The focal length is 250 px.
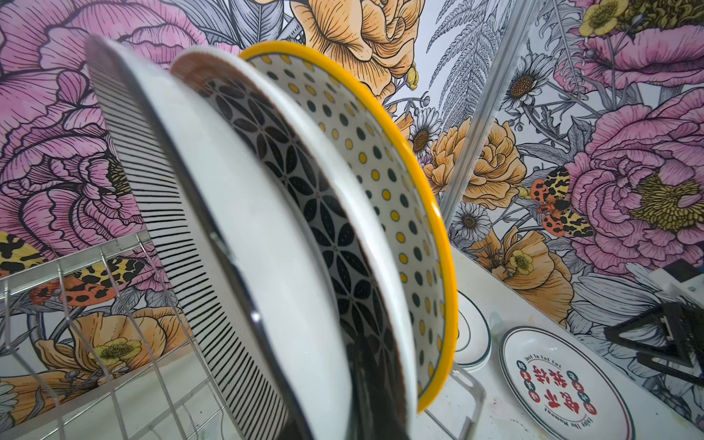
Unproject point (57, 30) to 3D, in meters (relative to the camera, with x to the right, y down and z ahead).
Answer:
(-0.253, -0.150, 0.218)

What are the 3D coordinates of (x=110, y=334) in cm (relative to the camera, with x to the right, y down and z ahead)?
(-35.6, 17.5, 37.9)

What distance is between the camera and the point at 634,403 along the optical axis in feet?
1.517

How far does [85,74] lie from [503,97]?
0.769 m

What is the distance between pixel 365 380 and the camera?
7.2cm

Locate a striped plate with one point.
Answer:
(171, 191)

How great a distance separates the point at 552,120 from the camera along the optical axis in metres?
0.557

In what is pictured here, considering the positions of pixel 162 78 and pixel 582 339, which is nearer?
pixel 162 78

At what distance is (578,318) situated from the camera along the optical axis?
0.605 m

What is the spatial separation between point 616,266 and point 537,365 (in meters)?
0.267

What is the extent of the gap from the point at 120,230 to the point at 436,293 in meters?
0.393

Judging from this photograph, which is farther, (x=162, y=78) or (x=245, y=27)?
(x=245, y=27)

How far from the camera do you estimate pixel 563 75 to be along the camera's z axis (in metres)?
0.525

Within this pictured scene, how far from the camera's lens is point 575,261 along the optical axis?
0.583m

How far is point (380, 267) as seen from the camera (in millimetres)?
69

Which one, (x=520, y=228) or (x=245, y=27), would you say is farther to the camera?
(x=520, y=228)

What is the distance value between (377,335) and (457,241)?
83.0 centimetres

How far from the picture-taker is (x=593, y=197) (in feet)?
1.740
